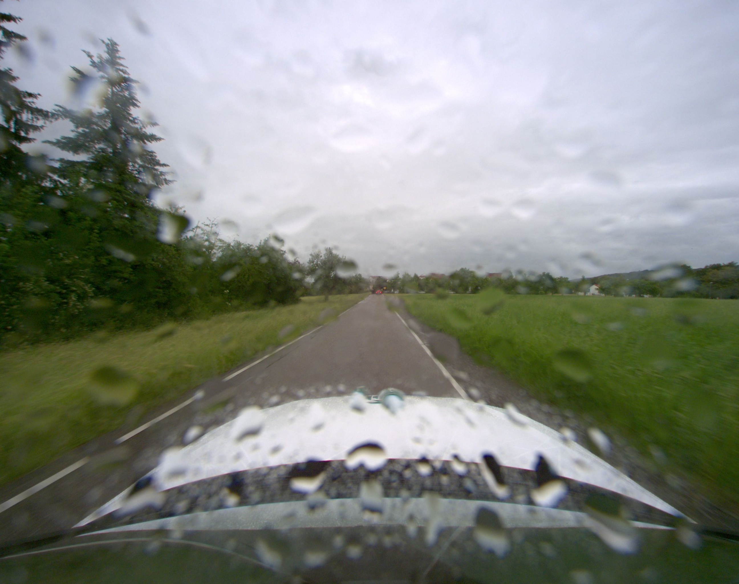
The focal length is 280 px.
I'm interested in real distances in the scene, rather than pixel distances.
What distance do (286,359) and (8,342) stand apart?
10667 millimetres

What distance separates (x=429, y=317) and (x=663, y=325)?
8.21m

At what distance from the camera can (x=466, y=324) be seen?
8.72 meters

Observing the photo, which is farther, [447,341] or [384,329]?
[384,329]

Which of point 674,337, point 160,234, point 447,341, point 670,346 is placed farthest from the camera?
point 160,234

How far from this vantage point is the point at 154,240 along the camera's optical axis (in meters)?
14.8

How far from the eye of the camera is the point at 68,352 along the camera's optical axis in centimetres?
738

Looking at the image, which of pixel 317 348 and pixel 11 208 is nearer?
pixel 317 348

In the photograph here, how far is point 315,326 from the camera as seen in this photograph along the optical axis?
1406cm

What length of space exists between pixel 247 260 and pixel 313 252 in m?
17.0

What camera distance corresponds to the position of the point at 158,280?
15.4m

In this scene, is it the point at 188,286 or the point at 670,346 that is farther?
the point at 188,286

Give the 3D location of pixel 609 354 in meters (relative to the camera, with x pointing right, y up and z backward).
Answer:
(4.09, -1.10, -4.82)

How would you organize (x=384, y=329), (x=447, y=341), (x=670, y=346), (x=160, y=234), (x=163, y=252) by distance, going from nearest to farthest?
(x=670, y=346) → (x=447, y=341) → (x=384, y=329) → (x=163, y=252) → (x=160, y=234)

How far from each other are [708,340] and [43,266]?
1958 cm

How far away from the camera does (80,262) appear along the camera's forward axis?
10.9m

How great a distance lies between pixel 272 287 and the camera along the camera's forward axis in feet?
99.2

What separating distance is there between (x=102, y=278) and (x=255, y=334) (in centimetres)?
920

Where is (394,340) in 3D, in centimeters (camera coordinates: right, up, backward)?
(63, -160, -893)

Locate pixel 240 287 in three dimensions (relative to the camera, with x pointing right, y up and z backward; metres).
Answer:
(-12.22, 0.24, -25.13)

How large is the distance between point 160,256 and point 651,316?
20.4 m

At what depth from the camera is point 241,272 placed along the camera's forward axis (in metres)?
23.7

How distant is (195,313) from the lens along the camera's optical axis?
1837cm
